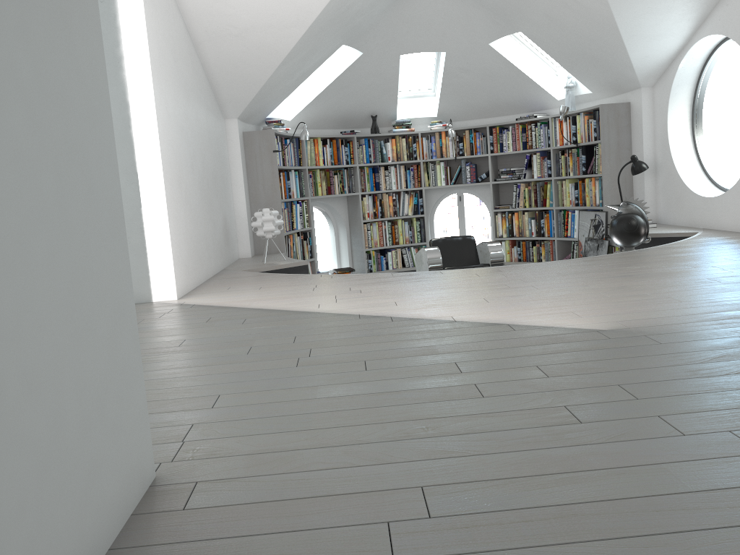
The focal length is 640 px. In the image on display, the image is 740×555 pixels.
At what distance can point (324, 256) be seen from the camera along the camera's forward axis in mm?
29861

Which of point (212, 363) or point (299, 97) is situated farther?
point (299, 97)

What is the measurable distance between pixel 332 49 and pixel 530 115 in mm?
2901

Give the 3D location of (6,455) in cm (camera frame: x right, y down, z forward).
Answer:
(-51, 28, 90)

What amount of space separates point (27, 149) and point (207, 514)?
80 centimetres

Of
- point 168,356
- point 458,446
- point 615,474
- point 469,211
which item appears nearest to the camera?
point 615,474

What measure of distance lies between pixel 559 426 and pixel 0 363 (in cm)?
128

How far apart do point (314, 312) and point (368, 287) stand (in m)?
0.76

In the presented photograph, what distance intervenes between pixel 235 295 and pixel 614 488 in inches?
131

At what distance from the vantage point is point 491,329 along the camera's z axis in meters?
2.75

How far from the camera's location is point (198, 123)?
5414 millimetres

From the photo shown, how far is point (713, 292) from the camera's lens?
3.15 m

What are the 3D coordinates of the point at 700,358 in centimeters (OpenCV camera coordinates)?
(109, 33, 211)

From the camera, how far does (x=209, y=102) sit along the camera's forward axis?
19.5 feet

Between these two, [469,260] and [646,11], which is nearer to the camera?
[646,11]

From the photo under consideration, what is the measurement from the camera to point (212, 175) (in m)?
5.84

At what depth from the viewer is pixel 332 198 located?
881cm

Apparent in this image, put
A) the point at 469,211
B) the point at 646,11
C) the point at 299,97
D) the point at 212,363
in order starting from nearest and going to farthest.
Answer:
the point at 212,363 → the point at 646,11 → the point at 299,97 → the point at 469,211

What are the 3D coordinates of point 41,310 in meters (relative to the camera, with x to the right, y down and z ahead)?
(-0.53, 0.08, 1.04)

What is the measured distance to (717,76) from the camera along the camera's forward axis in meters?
28.9

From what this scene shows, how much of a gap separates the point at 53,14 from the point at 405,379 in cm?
146

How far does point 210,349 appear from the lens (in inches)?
110

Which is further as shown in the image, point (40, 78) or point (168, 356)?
point (168, 356)
